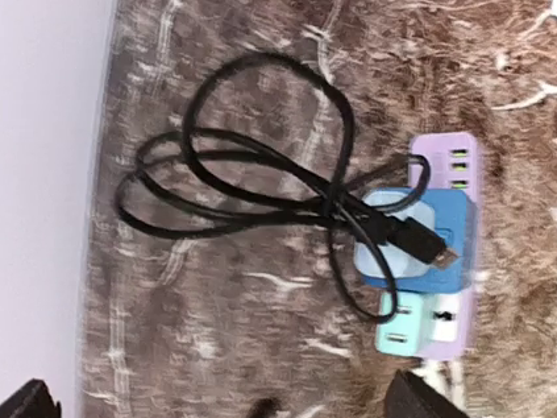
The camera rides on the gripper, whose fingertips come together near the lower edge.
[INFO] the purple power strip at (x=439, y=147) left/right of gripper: right
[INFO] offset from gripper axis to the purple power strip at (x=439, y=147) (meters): 0.158 to the right and 0.021 down
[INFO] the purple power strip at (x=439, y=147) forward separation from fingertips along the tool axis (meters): 0.214
